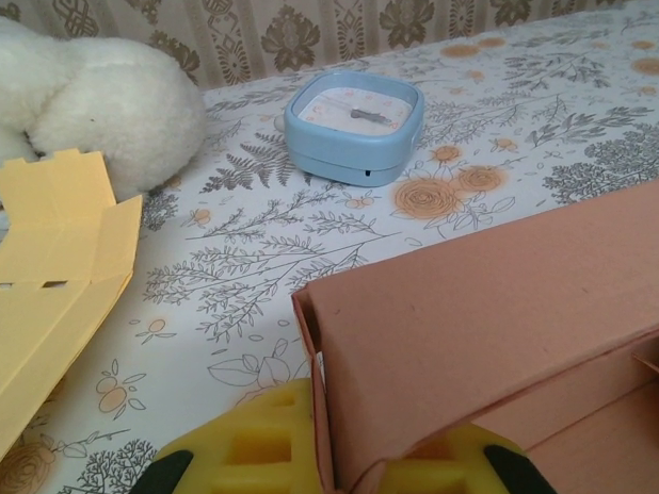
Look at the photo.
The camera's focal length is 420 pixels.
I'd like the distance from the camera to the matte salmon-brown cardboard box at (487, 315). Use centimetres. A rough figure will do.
Approx. 7 cm
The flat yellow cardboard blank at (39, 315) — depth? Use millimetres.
Approx. 220 mm
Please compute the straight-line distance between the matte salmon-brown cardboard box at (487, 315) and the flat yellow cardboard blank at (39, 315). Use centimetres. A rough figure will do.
Approx. 24 cm
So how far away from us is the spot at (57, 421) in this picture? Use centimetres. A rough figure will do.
Approx. 19 cm
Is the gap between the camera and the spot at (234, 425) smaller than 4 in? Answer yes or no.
Yes
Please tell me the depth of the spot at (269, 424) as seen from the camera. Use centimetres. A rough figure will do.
Approx. 6 cm
